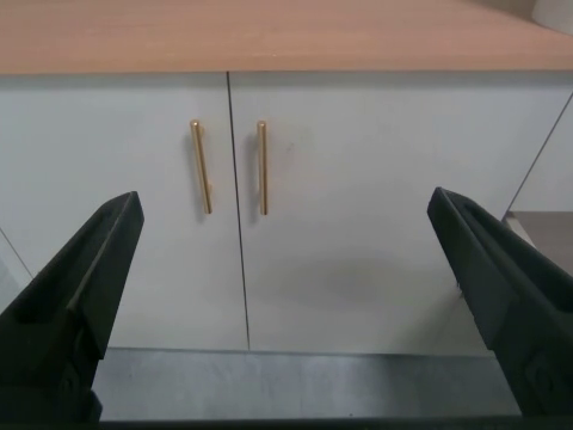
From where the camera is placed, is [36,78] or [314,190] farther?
[314,190]

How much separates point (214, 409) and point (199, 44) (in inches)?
32.83

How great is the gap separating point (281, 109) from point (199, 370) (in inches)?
30.47

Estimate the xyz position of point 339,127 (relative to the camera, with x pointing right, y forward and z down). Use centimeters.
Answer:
(6.7, 50.2, -11.1)

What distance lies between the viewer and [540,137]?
1.730 feet

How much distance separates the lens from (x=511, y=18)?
543 millimetres

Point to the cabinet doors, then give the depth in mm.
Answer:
(357, 215), 614 mm

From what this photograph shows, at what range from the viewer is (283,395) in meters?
0.961

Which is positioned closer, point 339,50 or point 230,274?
point 339,50

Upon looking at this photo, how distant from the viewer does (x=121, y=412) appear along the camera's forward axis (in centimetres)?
90.5

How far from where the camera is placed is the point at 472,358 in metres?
1.041

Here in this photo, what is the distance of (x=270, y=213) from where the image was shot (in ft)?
1.978

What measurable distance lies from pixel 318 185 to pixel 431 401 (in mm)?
709

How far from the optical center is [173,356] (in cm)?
101.4

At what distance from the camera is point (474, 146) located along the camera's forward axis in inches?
20.91

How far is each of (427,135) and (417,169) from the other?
0.177 ft

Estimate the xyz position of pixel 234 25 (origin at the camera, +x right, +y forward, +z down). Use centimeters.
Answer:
(-6.8, 50.6, -24.7)
